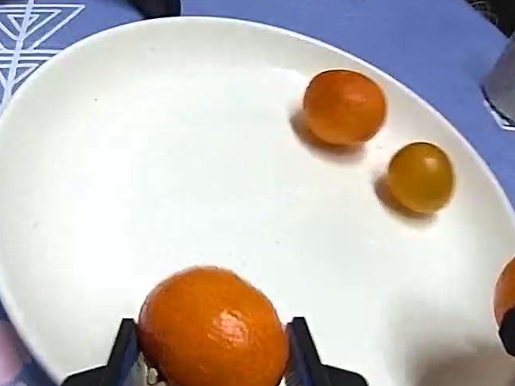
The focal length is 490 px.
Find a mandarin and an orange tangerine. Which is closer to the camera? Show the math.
Mandarin: at (214, 342), depth ≈ 10.0 cm
Orange tangerine: at (343, 107), depth ≈ 24.3 cm
Compare the depths: 10.0 < 24.3
Closer to the camera: mandarin
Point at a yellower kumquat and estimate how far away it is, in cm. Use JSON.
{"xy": [418, 176], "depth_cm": 23.0}
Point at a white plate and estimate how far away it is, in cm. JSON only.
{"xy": [130, 168], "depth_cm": 22.2}
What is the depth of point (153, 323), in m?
0.105
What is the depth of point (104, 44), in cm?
23.4
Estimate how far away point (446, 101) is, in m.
0.355
